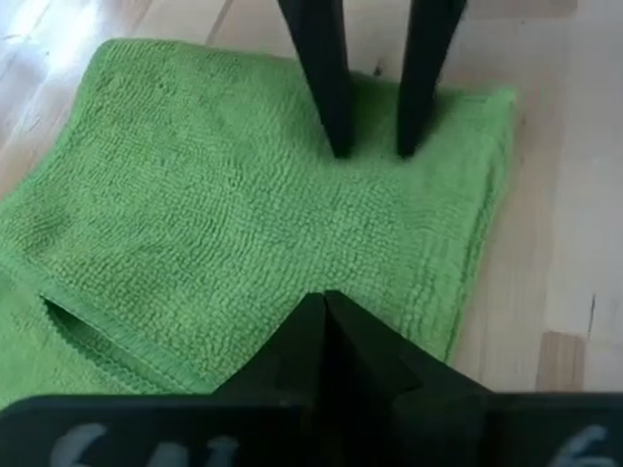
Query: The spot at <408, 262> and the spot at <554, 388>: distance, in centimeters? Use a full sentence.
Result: The distance separating the spot at <408, 262> and the spot at <554, 388> is roughly 4.3 centimeters.
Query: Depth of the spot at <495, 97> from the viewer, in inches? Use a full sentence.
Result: The spot at <495, 97> sits 5.0 inches from the camera.
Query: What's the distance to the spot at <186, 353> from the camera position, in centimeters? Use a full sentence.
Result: In camera coordinates, the spot at <186, 353> has a depth of 11.5 centimeters.
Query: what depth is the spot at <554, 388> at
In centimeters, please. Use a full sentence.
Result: The range from the camera to the spot at <554, 388> is 9.7 centimeters.
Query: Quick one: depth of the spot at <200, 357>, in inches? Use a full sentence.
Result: The spot at <200, 357> is at a depth of 4.5 inches.
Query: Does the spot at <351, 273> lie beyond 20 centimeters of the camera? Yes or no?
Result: no
